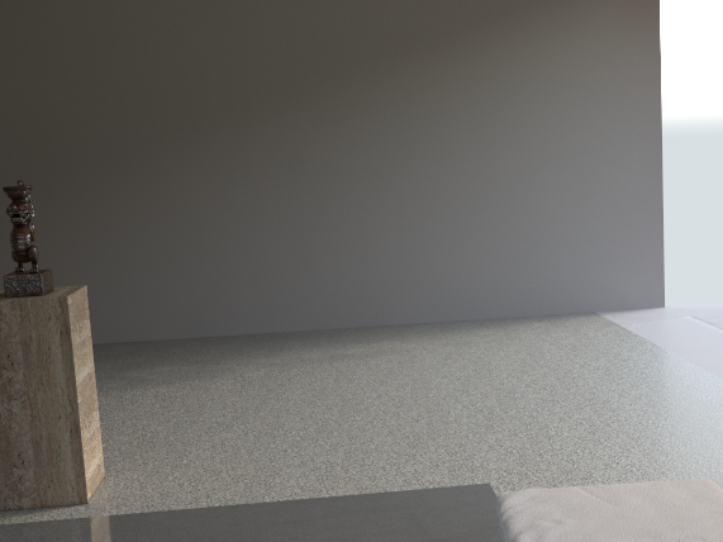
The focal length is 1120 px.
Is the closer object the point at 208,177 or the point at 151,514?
the point at 151,514

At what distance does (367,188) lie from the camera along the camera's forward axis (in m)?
7.26

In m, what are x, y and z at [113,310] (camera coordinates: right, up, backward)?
(-1.56, -0.26, -7.26)

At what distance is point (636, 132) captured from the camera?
7.31 metres

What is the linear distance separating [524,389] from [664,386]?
638 millimetres

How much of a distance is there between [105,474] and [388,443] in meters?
1.05

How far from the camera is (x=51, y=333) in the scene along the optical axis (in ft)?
12.3

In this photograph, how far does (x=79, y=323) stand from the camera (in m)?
3.88

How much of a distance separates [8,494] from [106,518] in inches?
15.2

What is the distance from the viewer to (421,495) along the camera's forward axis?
363cm

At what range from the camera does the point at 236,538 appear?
3.34 metres

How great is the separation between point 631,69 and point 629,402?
3200 mm

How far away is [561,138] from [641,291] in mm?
1162

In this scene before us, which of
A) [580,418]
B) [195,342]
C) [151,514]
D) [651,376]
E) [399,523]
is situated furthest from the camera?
[195,342]

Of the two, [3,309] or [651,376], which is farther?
[651,376]

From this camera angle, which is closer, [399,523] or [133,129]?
[399,523]

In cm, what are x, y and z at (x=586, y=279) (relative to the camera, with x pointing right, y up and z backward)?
(150, -5, -739)

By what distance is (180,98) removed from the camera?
23.5ft

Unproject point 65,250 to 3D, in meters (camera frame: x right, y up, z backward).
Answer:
(-1.83, 0.12, -7.20)

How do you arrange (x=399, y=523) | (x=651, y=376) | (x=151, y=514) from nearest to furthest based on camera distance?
(x=399, y=523), (x=151, y=514), (x=651, y=376)

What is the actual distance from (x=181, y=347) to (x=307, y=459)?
2.90m

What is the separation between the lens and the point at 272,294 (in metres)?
7.30

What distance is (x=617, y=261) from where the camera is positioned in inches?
291
